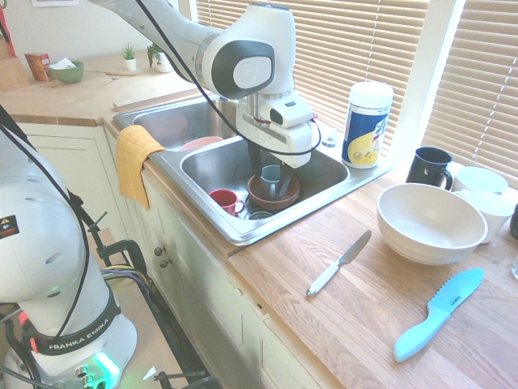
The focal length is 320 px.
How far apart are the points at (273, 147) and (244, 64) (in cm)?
18.9
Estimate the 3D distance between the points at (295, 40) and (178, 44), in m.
0.189
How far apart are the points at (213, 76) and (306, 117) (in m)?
0.173
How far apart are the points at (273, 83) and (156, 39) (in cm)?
19.4
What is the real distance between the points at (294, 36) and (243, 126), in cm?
22.0
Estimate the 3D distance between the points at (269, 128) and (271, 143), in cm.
2.9
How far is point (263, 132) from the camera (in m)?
0.624
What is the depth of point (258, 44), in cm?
46.6
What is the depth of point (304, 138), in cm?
55.7
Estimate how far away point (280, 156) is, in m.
0.609
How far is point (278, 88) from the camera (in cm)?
54.1
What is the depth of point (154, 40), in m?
0.490
